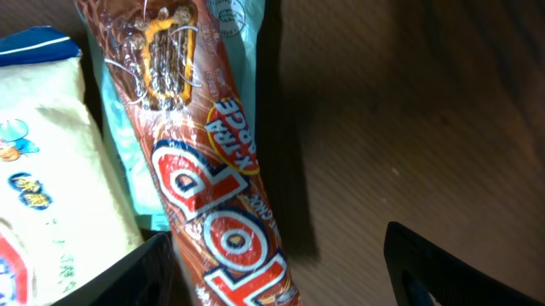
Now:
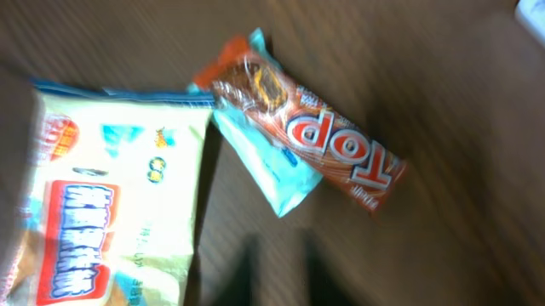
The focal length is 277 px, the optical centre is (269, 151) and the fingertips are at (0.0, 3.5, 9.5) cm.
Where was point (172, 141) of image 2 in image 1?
[29, 145]
